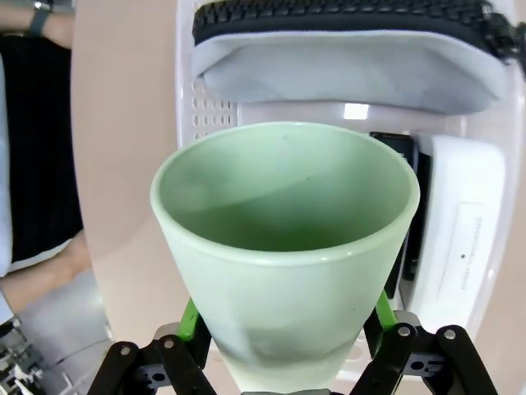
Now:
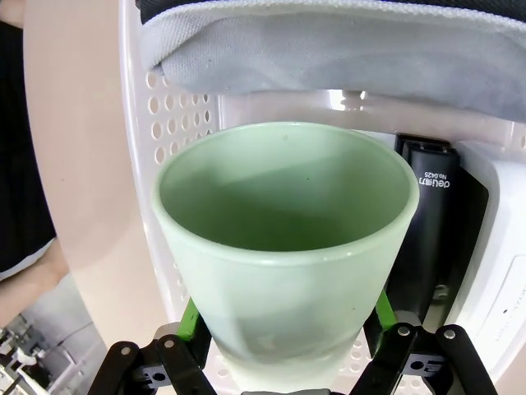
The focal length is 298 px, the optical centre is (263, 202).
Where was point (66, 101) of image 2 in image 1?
[108, 108]
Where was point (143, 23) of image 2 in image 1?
[195, 46]
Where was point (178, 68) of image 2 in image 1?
[215, 78]
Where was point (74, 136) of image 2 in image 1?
[112, 137]
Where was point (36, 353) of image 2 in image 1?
[34, 372]
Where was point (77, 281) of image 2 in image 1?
[96, 270]
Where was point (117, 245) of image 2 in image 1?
[141, 234]
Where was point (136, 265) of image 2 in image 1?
[156, 252]
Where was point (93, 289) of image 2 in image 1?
[111, 279]
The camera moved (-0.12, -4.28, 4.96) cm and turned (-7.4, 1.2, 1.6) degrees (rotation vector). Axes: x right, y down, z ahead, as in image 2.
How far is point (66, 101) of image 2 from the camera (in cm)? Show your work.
Same point in image 1: (108, 108)
Lens distortion: too large to triangulate
Depth by eye ≈ 21.7 cm
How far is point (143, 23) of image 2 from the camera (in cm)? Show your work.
Same point in image 1: (195, 46)
Lens distortion: too large to triangulate
Depth by eye ≈ 8.5 cm
